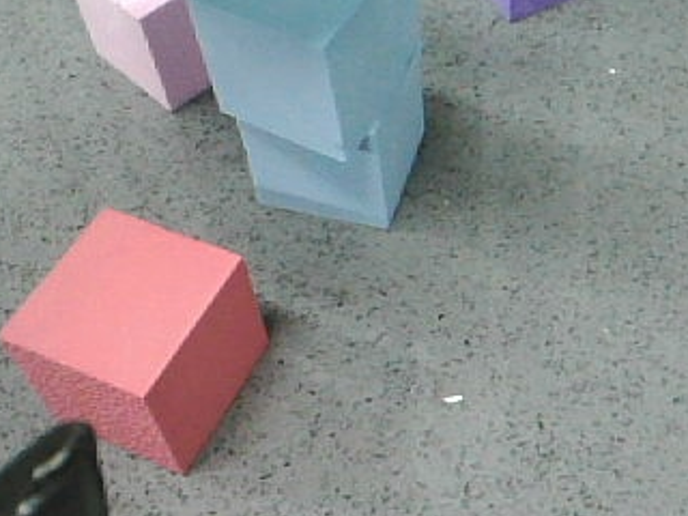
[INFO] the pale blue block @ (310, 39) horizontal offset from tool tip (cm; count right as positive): -4.0
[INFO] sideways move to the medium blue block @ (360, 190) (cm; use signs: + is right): -2.9
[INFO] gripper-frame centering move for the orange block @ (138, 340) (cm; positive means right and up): (-9.8, -9.8)
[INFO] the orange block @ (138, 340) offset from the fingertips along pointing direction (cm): 21.7
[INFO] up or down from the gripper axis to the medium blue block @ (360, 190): down
